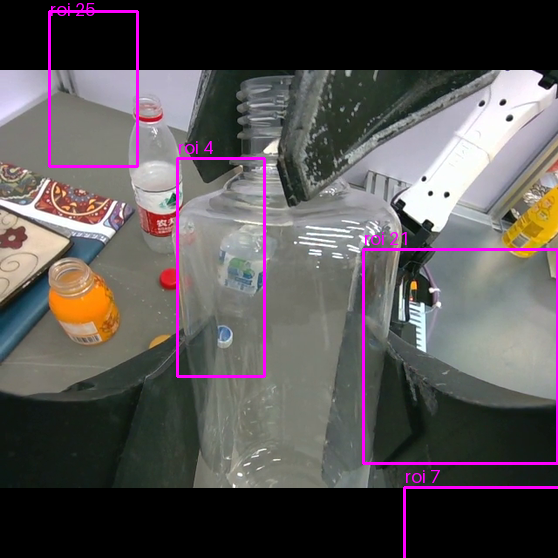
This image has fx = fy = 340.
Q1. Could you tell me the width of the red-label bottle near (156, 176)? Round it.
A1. The red-label bottle near (156, 176): about 6 centimetres.

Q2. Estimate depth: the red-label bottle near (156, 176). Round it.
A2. I'd say 42 centimetres.

